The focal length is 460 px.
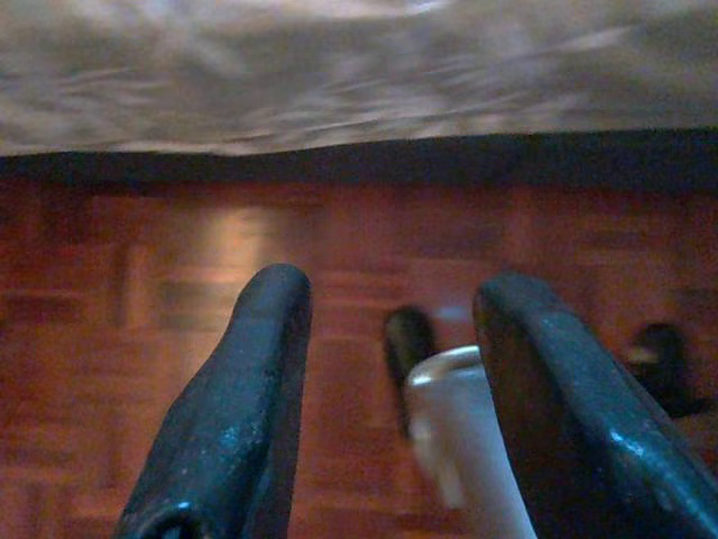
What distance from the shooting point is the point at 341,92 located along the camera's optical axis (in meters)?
0.340

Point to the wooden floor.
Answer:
[169, 304]

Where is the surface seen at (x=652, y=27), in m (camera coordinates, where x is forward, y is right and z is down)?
(0.266, 0.173, -0.145)

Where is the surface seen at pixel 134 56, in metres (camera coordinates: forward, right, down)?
(0.300, -0.156, -0.144)

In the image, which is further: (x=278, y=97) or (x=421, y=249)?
(x=421, y=249)

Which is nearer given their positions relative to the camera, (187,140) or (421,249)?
(187,140)

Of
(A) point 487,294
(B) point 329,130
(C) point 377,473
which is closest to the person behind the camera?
(A) point 487,294

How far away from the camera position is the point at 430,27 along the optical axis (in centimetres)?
27.5

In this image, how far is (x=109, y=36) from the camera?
28.9 cm

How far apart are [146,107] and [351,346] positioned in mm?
427

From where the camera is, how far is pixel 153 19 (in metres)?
0.281

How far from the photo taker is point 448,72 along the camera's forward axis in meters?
0.310

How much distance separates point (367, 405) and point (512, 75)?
499mm

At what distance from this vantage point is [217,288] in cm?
68.9

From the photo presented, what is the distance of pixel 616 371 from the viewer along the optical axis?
0.064m

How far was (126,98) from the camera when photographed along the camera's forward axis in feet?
1.127

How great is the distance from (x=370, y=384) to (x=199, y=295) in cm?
29.5

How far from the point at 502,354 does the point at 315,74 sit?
281mm
